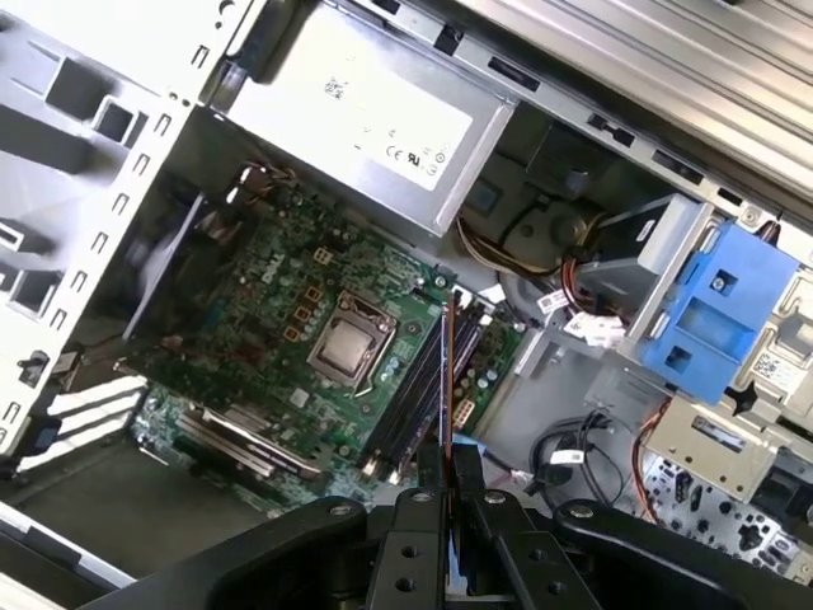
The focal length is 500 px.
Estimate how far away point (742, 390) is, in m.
0.25
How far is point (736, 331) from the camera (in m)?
0.25
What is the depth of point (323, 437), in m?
0.39
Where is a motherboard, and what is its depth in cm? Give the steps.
Position in the image: (309, 362)
Edges: (223, 486), (376, 233)
Size in the image = √((376 − 223)² + (486 − 233)²) = 296 px
Actual size ≈ 24.3 cm
Distance = focal length × actual size / size in the image = 500 × 24.3 / 296 = 41.0 cm
